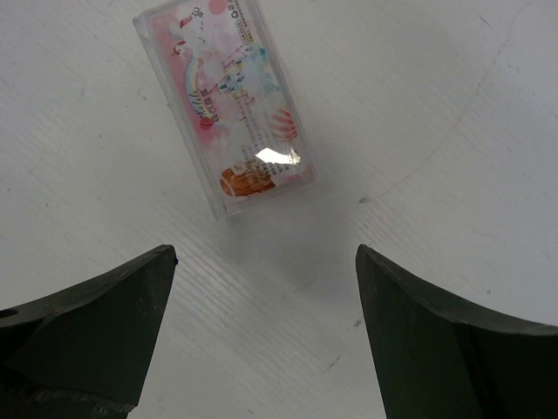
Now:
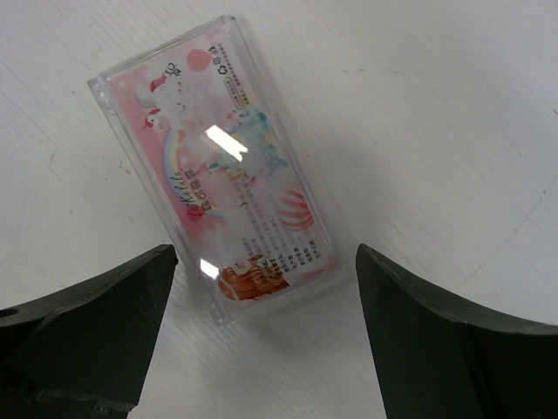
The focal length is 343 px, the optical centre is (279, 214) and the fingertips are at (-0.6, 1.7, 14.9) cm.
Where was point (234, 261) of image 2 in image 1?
[234, 164]
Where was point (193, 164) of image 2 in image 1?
[207, 85]
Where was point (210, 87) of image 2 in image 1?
[224, 27]
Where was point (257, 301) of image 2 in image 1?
[250, 198]
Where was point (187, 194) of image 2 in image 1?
[201, 108]
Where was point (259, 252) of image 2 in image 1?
[253, 157]
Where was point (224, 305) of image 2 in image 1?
[223, 200]
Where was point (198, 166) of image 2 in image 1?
[211, 86]
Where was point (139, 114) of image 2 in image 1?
[170, 45]
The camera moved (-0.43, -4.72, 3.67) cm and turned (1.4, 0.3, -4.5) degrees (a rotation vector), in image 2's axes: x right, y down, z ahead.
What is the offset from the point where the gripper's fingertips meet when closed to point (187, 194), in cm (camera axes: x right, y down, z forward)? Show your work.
Same point in image 1: (201, 108)
Lens distortion: small
Without the rotation = (201, 108) rotated by (-1.4, -0.3, 4.5) degrees = (208, 111)
Disparity in y = 111 - 194 = -83 px
Pixels from centre = 111 - 214 = -103 px
Depth = (focal length * move down - pixels from centre * move ahead) / disparity = (343 * (-4.72) - (-103) * 3.67) / (-83) = (-1618.96 - (-378.01)) / (-83) = -1240.95 / (-83) = 15.0 cm
Right of the camera = (x - centre x) * depth / focal length = (187 - 279) * 15.0 / 343 = -4.0 cm
Down from the camera = (y - centre y) * depth / focal length = (194 - 214) * 15.0 / 343 = -0.9 cm
From the fingertips = (right, down, depth) - fingertips = (-4.0, -0.9, 15.0) - (-0.6, 1.7, 14.9) = (-3.4, -2.6, 0.1) cm
Between the fingers? no
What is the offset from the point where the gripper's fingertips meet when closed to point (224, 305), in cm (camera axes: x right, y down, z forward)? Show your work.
Same point in image 1: (223, 200)
Lens distortion: small
Without the rotation = (223, 200) rotated by (-1.4, -0.3, 4.5) degrees = (222, 204)
Disparity in y = 204 - 305 = -101 px
Pixels from centre = 204 - 214 = -10 px
Depth = (focal length * move down - pixels from centre * move ahead) / disparity = (343 * (-4.72) - (-10) * 3.67) / (-101) = (-1618.96 - (-36.7)) / (-101) = -1582.26 / (-101) = 15.7 cm
Right of the camera = (x - centre x) * depth / focal length = (224 - 279) * 15.7 / 343 = -2.5 cm
Down from the camera = (y - centre y) * depth / focal length = (305 - 214) * 15.7 / 343 = 4.2 cm
From the fingertips = (right, down, depth) - fingertips = (-2.5, 4.2, 15.7) - (-0.6, 1.7, 14.9) = (-1.9, 2.5, 0.8) cm
Between the fingers? no
